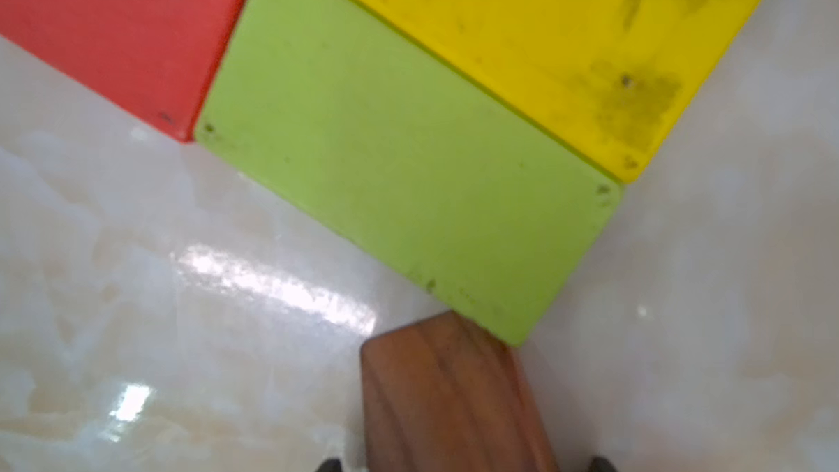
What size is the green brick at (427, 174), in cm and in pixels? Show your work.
Physical size ≈ 6.0 cm
Edges: (231, 41), (570, 272)
Apparent size = √((570 − 231)² + (272 − 41)²) = 410 px
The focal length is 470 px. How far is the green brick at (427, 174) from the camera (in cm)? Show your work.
Distance from the camera = focal length × physical size ÷ apparent size = 470 × 6.0 ÷ 410 = 6.9 cm
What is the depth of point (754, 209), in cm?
8.3
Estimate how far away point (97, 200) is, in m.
0.093
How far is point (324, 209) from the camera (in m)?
0.074
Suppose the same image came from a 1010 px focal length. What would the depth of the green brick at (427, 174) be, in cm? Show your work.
Distance from the camera = focal length × physical size ÷ apparent size = 1010 × 6.0 ÷ 410 = 14.8 cm
